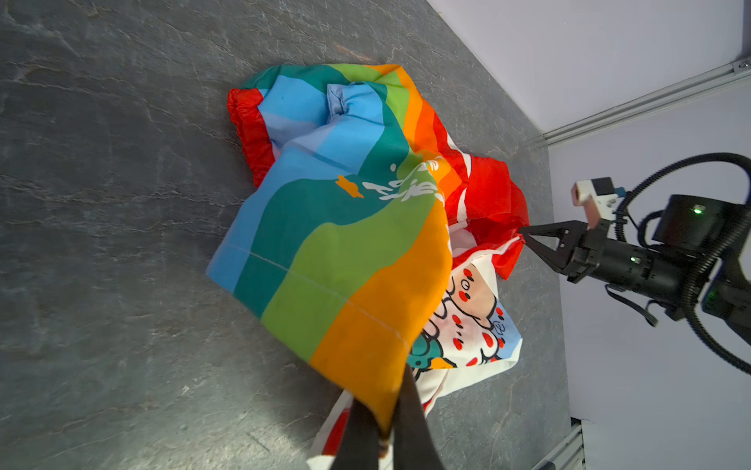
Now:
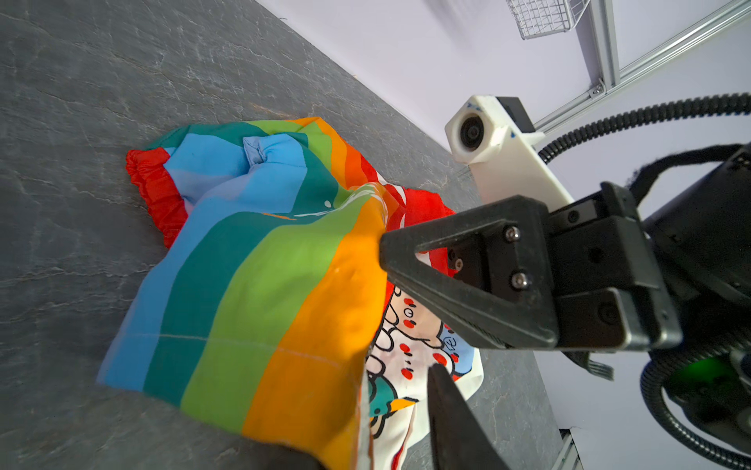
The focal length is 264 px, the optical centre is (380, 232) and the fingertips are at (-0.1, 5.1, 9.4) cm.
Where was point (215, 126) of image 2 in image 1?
[302, 68]
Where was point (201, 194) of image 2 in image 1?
[286, 140]
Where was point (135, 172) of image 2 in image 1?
[235, 111]
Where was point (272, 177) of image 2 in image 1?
[350, 132]
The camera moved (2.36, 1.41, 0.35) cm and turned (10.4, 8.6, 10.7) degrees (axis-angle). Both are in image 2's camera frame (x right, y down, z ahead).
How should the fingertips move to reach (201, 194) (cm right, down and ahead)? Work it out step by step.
Same point in image 1: (286, 140)
Lens distortion: small, but non-square pixels can throw off triangulation
Estimated depth ≈ 21.4 cm
Right of the camera ≈ -14.6 cm
Down from the camera ≈ -2.9 cm
Offset = (right, down, depth) − fingertips = (-14.6, -2.9, 21.4) − (-0.1, 5.1, 9.4) = (-14.5, -8.0, 12.0) cm
If I closed now, would that point be between the fingertips? no
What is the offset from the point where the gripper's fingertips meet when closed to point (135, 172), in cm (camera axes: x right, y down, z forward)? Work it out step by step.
Same point in image 1: (235, 111)
Lens distortion: small
Without the rotation = (235, 111) rotated by (-10.4, -8.6, -10.7) degrees = (172, 189)
Parallax in x = 172 − 135 = 37 px
Pixels from centre = 172 − 380 = -208 px
Depth = (focal length × move right − pixels from centre × move ahead) ÷ parallax = (264 × 2.36 − (-208) × 0.35) ÷ 37 = (623.04 − (-72.8)) ÷ 37 = 695.84 ÷ 37 = 18.8 cm
Right of the camera ≈ -17.5 cm
Down from the camera ≈ -4.0 cm
Offset = (right, down, depth) − fingertips = (-17.5, -4.0, 18.8) − (-0.1, 5.1, 9.4) = (-17.4, -9.1, 9.4) cm
If I closed now, would that point be between the fingertips? no
